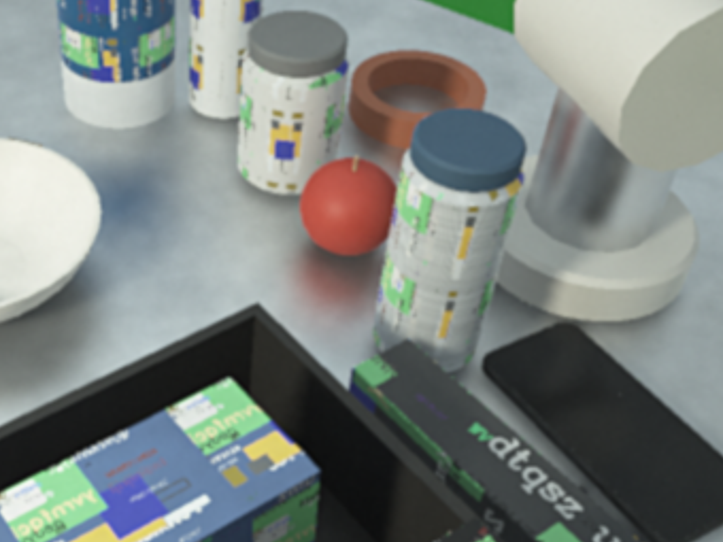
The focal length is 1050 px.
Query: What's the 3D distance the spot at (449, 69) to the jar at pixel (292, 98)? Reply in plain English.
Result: roughly 201 millimeters
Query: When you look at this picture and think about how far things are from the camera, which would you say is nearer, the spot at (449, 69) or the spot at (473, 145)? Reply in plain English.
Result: Looks like the spot at (473, 145).
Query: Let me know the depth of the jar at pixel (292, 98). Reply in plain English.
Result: That's 686 millimeters.
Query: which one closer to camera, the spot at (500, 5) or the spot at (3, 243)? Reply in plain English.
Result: Pretty sure it's the spot at (3, 243).
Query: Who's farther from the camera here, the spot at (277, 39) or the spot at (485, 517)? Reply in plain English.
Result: My answer is the spot at (277, 39).
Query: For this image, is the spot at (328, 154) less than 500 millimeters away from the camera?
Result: No.
